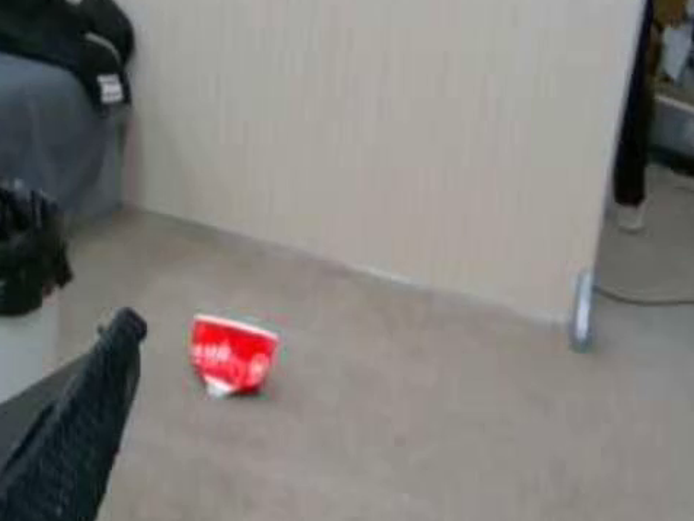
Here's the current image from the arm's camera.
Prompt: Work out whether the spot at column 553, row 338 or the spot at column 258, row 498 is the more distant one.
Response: the spot at column 553, row 338

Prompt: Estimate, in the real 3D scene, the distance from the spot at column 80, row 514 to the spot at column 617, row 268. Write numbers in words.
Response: two hundred twenty-six centimetres

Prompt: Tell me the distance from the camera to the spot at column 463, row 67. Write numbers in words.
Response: one hundred sixty-five centimetres

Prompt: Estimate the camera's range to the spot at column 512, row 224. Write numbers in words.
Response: one hundred sixty-eight centimetres

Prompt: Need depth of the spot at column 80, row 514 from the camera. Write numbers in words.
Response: nine centimetres

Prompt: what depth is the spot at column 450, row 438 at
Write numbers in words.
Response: one hundred sixteen centimetres

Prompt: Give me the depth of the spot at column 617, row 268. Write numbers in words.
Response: two hundred seventeen centimetres

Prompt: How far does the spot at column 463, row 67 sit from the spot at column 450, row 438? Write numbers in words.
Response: seventy-four centimetres

